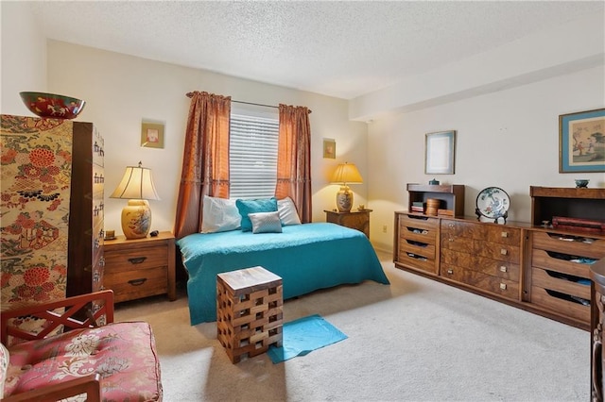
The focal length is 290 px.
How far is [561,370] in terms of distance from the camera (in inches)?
70.7

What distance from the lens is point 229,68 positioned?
3.43 m

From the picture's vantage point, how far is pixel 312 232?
327 cm

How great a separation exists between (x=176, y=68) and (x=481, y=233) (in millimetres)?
3789

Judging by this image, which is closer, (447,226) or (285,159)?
(447,226)

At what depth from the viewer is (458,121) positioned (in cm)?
366

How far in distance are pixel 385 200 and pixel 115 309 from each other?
379 centimetres

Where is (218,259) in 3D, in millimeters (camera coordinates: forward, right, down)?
(2480, -713, 504)

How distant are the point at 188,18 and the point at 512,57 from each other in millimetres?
2955

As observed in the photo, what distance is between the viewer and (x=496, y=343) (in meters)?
2.09

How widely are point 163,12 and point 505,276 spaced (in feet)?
12.5

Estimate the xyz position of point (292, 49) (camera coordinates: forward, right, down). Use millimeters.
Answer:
(2924, -100, -1525)

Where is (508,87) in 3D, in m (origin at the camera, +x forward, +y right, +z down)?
(3.11, 2.19, -1.22)

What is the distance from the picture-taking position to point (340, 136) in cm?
468

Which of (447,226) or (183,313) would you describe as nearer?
(183,313)

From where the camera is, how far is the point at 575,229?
2455 millimetres

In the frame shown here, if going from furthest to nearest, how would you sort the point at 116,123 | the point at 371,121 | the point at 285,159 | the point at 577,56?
the point at 371,121 > the point at 285,159 > the point at 116,123 > the point at 577,56

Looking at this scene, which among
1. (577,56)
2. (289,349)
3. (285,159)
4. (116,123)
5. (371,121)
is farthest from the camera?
(371,121)

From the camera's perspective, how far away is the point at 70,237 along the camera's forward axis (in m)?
1.62

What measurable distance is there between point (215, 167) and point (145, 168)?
753 mm

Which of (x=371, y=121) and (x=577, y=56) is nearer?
(x=577, y=56)

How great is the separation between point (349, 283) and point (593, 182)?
2.45 metres

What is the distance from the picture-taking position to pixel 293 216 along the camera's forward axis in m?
3.89
